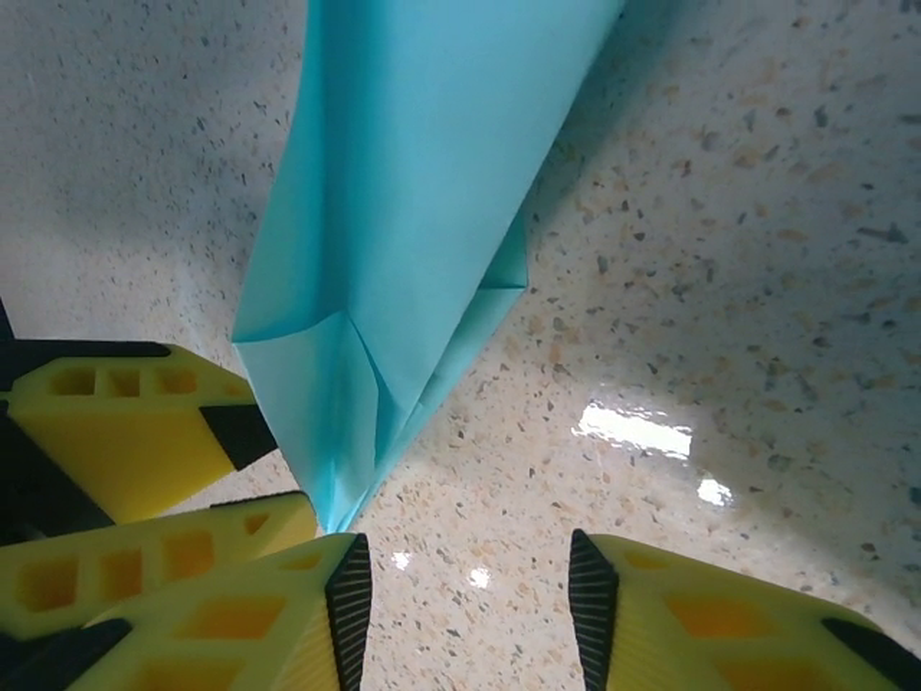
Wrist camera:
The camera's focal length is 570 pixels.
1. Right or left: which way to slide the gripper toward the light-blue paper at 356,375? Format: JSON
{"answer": "left"}
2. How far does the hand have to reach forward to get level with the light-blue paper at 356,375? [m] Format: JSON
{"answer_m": 0.061}
